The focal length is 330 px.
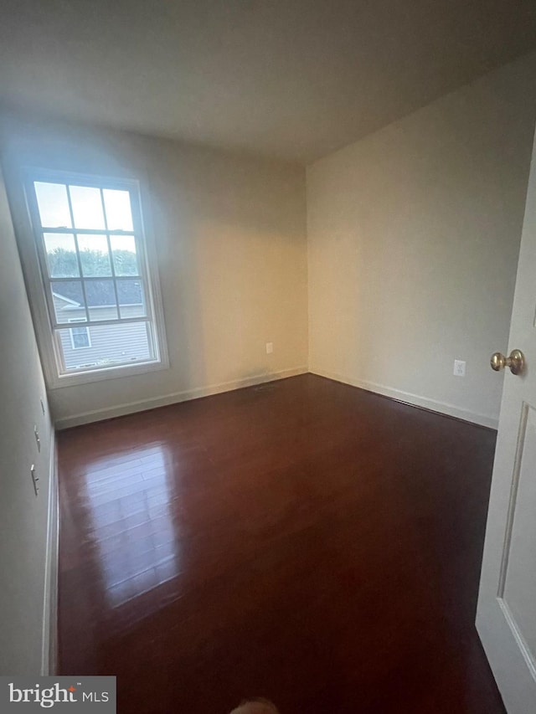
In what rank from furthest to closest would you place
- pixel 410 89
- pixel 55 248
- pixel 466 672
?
pixel 55 248 > pixel 410 89 > pixel 466 672

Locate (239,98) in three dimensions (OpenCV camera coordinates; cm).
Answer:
(-20, -181, 230)

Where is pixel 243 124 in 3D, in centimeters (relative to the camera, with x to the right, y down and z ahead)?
(-20, -189, 268)

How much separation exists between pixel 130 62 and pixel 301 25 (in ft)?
3.24

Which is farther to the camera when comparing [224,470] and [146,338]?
[146,338]

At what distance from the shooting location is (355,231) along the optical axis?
10.8 feet

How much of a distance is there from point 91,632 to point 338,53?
297cm

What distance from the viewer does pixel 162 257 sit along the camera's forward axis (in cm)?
308

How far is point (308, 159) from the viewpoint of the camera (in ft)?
11.5

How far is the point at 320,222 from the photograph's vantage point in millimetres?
3664

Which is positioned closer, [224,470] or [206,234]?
[224,470]

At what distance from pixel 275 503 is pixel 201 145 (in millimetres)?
3109

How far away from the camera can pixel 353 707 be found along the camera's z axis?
92 cm

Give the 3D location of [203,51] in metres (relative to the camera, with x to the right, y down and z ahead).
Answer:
(-0.35, -1.69, 1.82)

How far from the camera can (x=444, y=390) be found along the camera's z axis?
280 cm

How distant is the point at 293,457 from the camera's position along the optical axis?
2230mm

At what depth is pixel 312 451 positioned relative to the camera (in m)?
2.29

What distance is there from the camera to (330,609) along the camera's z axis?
1.19 m

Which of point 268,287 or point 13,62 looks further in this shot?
point 268,287

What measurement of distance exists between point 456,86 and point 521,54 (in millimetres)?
371

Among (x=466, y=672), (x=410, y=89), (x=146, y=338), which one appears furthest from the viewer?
(x=146, y=338)

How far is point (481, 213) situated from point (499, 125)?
1.75 ft

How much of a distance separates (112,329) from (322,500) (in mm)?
2382
